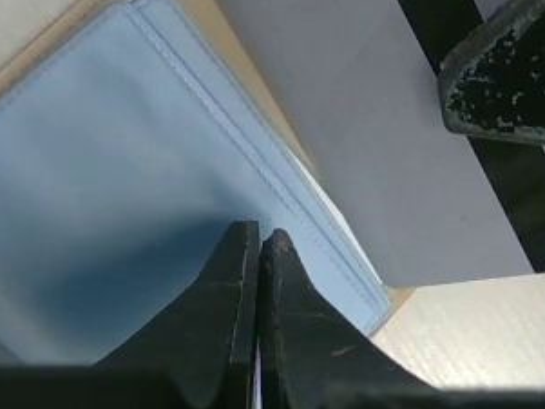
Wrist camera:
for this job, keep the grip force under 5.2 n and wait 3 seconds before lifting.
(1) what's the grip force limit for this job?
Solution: the grip force has to stay under 5.2 n.
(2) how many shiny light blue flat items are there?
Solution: there's one.
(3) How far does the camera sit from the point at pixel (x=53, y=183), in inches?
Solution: around 5.3 inches
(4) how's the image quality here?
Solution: a bit soft and grainy
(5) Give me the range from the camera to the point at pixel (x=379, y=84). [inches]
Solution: around 5.5 inches
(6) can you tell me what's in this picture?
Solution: it's a close-up of a shiny light blue flat item with a ridged border, next to a flat grey piece, with dark gripper jaws at the bottom and a worn black part at the top right.
